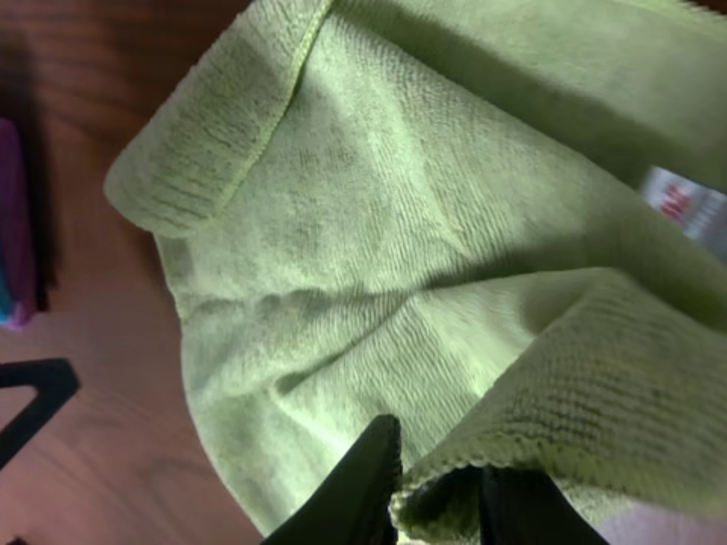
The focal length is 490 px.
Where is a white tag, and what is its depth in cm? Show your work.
Position in the image: (721, 224)
Edge pixels: (693, 238), (725, 196)
Apparent size = sqrt((725 - 693)^2 + (238 - 196)^2) = 53 px
Real size: about 1.3 cm
Depth = focal length * real size / apparent size = 490 * 1.3 / 53 = 12.0 cm
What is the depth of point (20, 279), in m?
0.30
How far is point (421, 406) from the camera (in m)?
0.18
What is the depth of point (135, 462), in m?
0.33
